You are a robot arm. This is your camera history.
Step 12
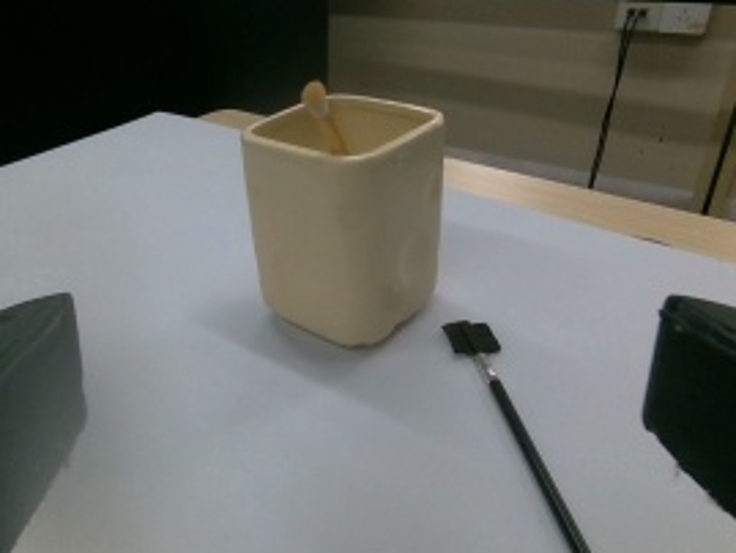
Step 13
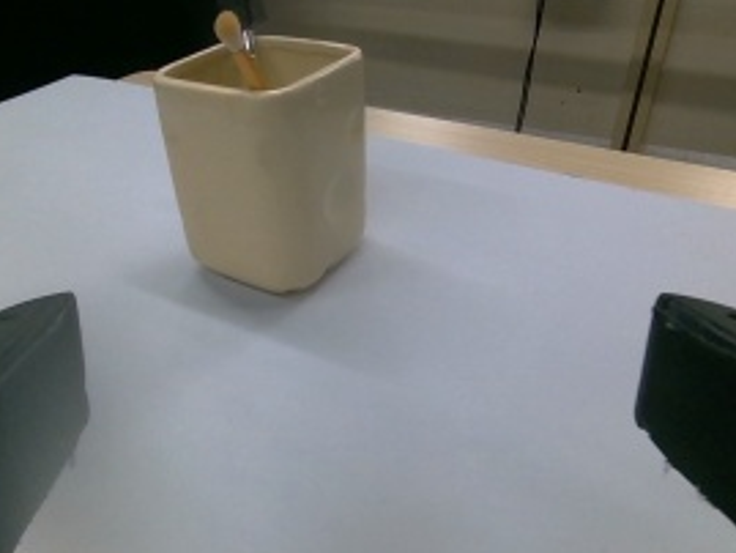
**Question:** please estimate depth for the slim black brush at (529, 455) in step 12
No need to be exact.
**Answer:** 0.25 metres

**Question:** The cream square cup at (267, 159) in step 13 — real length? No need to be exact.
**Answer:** 0.14 metres

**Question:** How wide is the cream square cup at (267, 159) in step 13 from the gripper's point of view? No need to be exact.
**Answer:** 0.09 metres

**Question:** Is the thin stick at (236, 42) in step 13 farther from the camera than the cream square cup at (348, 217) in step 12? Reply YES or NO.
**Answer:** NO

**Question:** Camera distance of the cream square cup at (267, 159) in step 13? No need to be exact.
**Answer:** 0.26 metres

